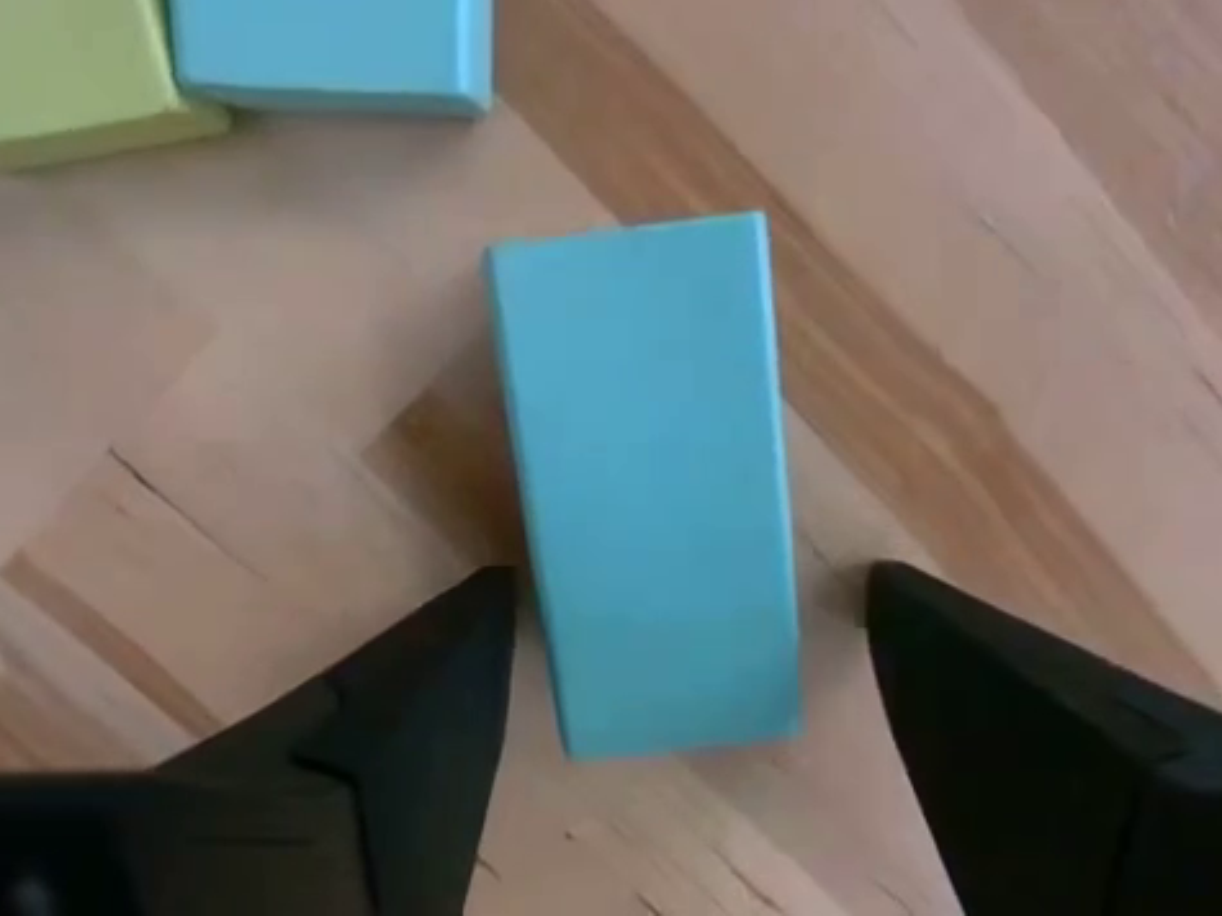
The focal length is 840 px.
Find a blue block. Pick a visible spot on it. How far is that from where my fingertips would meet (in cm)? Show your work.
Where the fingertips would meet: at (704, 597), depth ≈ 10.9 cm
Blue block: at (647, 482), depth ≈ 9.1 cm
Ahead = object depth - fingertip depth = 9.1 - 10.9 = -1.8 cm
Right of the fingertips ≈ -0.8 cm
Down from the fingertips ≈ -1.6 cm
Distance = √(ahead² + right² + down²) = √((-1.8)² + (-0.8)² + (-1.6)²) = 2.5 cm
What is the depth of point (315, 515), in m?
0.108
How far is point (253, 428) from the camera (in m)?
0.105
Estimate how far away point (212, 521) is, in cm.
10.8
